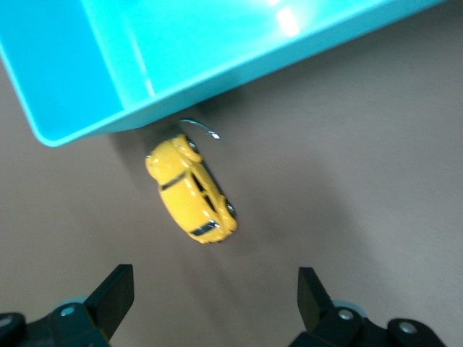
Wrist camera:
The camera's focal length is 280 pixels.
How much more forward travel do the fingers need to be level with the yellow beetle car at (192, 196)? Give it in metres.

Roughly 0.088 metres.

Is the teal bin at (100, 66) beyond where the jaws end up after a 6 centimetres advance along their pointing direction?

Yep.

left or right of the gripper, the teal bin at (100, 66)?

Left.

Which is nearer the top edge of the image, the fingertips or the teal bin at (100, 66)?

The teal bin at (100, 66).

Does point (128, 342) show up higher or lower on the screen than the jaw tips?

Lower.

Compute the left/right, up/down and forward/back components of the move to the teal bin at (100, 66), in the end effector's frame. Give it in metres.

Left: 0.116 metres, then up: 0.157 metres, then forward: 0.113 metres.

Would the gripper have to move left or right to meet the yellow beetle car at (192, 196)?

Left.

